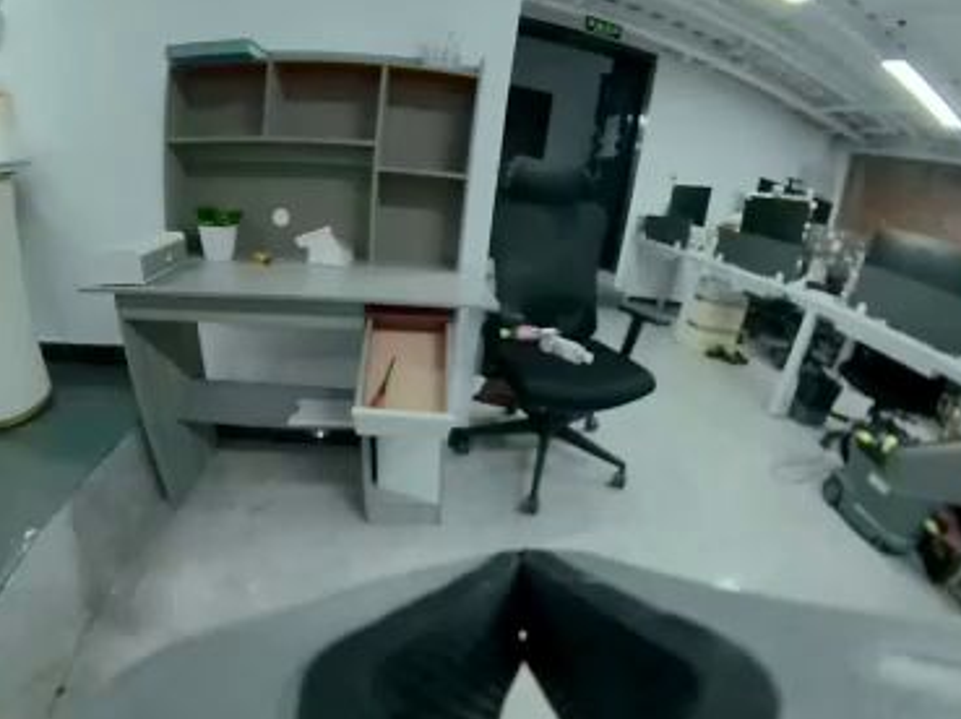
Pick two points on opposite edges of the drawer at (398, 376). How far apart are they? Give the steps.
True size ≈ 20.6 cm
Opposite edges: (360, 376), (446, 376)
Apparent size = 446 - 360 = 86 px
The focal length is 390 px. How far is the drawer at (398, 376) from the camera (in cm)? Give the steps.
Depth = focal length × true size / apparent size = 390 × 20.6 / 86 = 93.4 cm
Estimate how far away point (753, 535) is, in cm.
130.1
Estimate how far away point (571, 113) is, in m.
4.163
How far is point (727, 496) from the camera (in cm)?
151.1
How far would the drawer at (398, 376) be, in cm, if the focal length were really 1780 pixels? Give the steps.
Depth = focal length × true size / apparent size = 1780 × 20.6 / 86 = 426.4 cm
